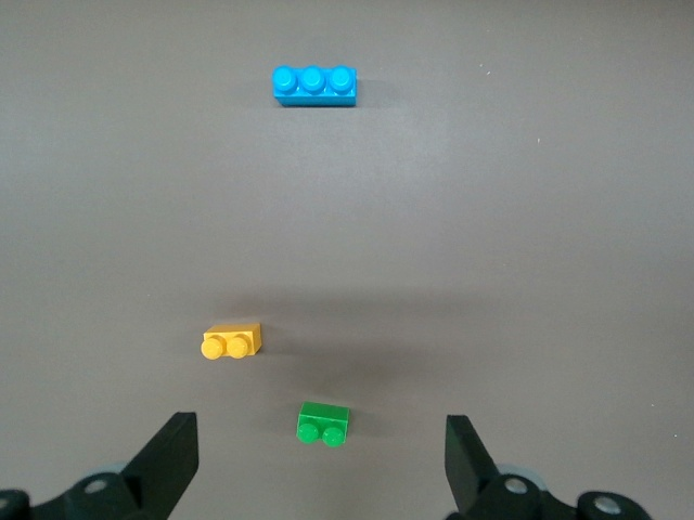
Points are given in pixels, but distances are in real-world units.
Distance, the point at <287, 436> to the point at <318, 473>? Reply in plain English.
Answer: The point at <287, 436> and the point at <318, 473> sit about 7.0 centimeters from each other.
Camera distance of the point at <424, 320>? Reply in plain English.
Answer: By my estimate, the point at <424, 320> is 54.6 centimeters from the camera.
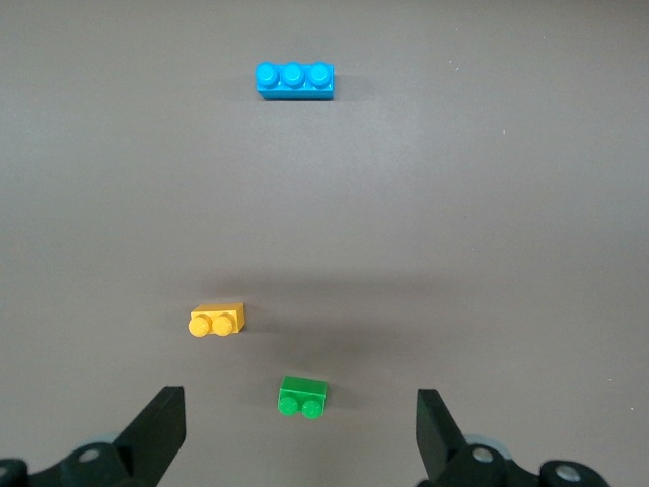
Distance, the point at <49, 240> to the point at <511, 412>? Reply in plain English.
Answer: The point at <49, 240> and the point at <511, 412> sit about 70.6 centimeters from each other.
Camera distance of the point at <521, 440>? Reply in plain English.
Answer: By my estimate, the point at <521, 440> is 57.0 centimeters from the camera.
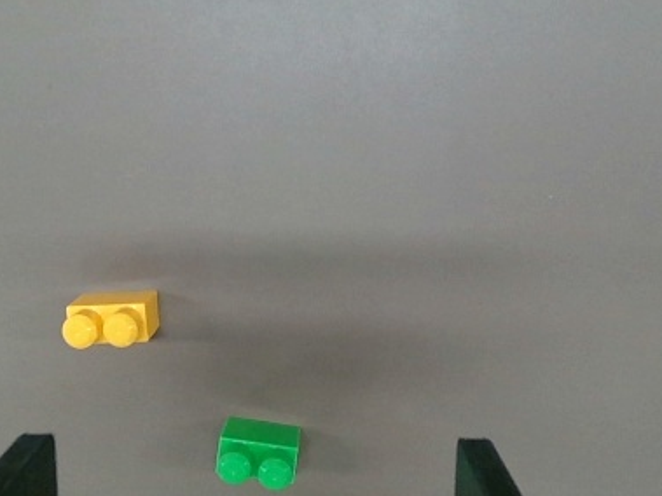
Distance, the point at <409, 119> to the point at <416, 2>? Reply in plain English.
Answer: The point at <409, 119> and the point at <416, 2> sit about 8.9 centimeters from each other.
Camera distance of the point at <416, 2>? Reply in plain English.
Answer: By my estimate, the point at <416, 2> is 50.7 centimeters from the camera.
